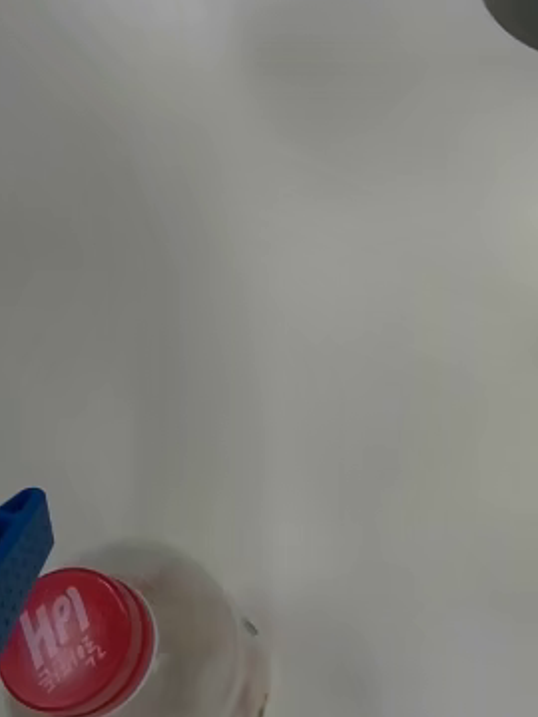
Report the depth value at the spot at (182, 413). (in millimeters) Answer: It's about 429 mm away.
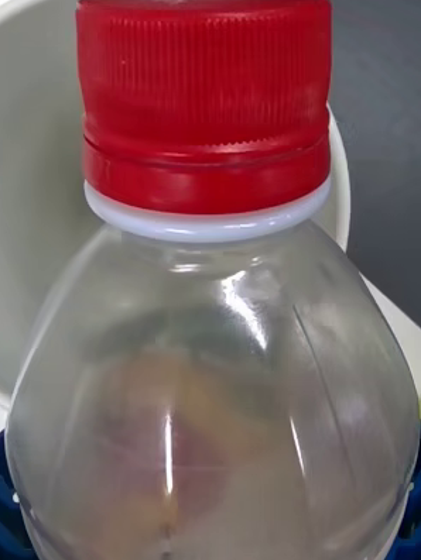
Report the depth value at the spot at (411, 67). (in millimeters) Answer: It's about 1175 mm away.
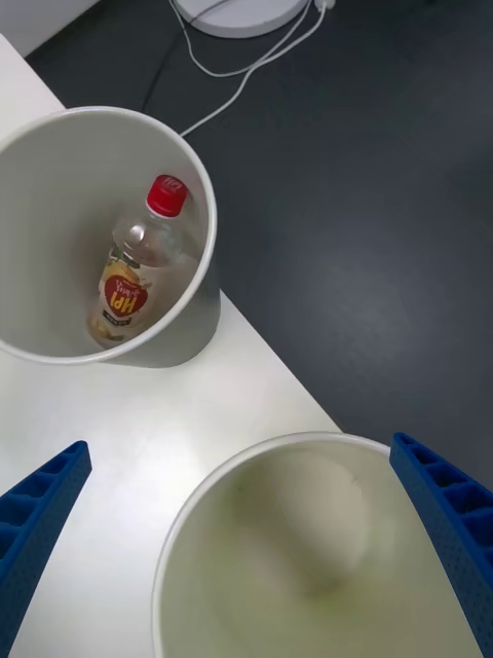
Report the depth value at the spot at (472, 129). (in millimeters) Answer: It's about 1376 mm away.
